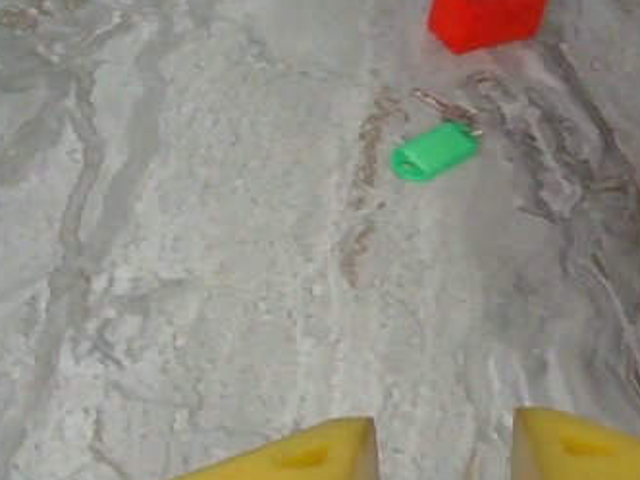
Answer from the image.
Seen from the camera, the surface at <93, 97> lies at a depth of 34.2 centimetres.
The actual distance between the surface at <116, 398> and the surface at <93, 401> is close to 0.7 centimetres.
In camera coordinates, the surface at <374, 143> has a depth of 34.3 centimetres.
